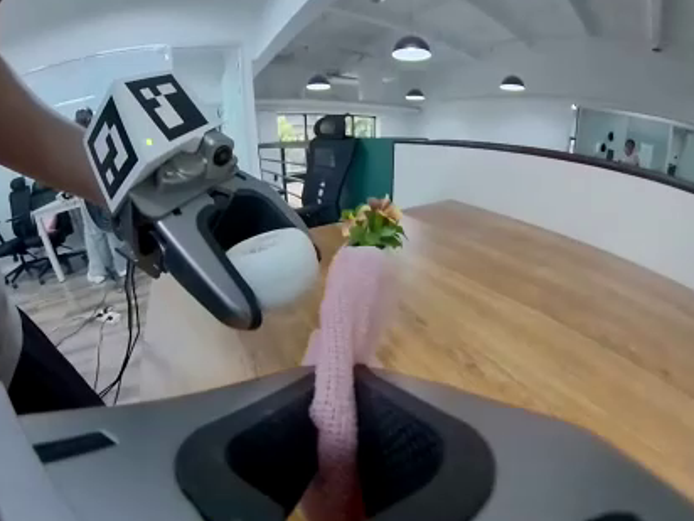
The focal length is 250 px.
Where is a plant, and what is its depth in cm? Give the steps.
Position in the image: (373, 223)
Edge pixels: (342, 231), (400, 219)
Apparent span = sqrt((400 - 342)^2 + (231 - 219)^2) = 59 px
Actual span: about 9.0 cm
Depth = focal length * actual span / apparent span = 250 * 9.0 / 59 = 38.1 cm
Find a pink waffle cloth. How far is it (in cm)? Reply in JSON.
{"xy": [332, 358], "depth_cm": 9.3}
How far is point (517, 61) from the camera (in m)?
4.257
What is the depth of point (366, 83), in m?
5.426
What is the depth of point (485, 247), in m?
0.576
